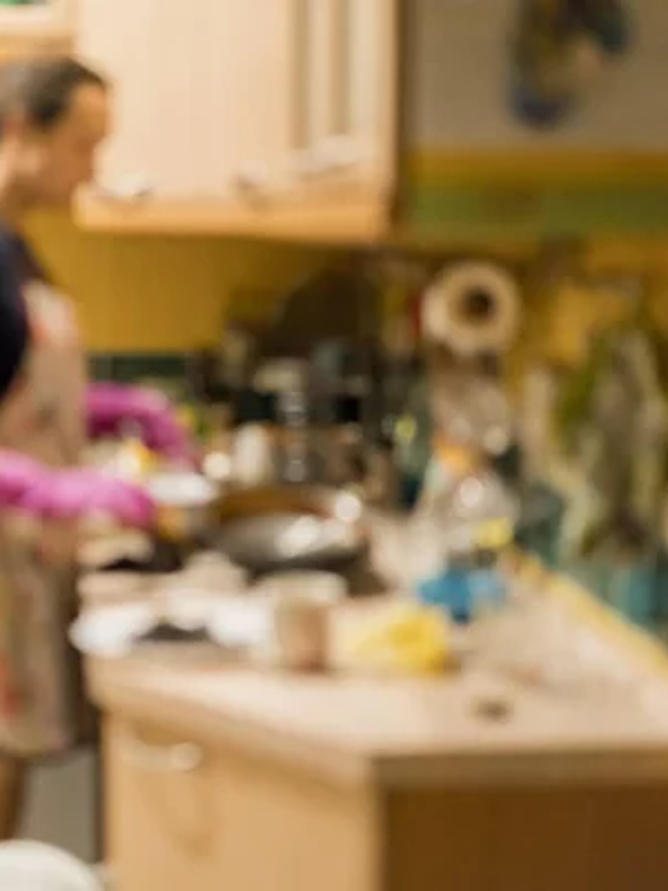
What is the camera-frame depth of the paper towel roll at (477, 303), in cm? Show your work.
Edges: (420, 308), (522, 308)
True size parallel to the image plane: about 14.1 cm
Size in the image = 522 - 420 = 102 px
Focal length: about 1830 px
Distance from the camera = focal length * true size / size in the image = 1830 * 14.1 / 102 = 253.0 cm
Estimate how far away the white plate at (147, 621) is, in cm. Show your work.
Edges: (71, 629), (271, 622)
True size parallel to the image plane: about 24.0 cm
Size in the image = sqrt((271 - 71)^2 + (629 - 622)^2) = 200 px
Distance from the camera = focal length * true size / size in the image = 1830 * 24.0 / 200 = 219.6 cm
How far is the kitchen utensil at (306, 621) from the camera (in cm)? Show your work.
Edges: (300, 571), (300, 670)
True size parallel to the image plane: about 10.9 cm
Size in the image = 670 - 571 = 99 px
Distance from the camera = focal length * true size / size in the image = 1830 * 10.9 / 99 = 201.5 cm
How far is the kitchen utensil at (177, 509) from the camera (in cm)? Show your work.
Edges: (145, 488), (219, 488)
True size parallel to the image plane: about 11.0 cm
Size in the image = 219 - 145 = 74 px
Distance from the camera = focal length * true size / size in the image = 1830 * 11.0 / 74 = 272.0 cm
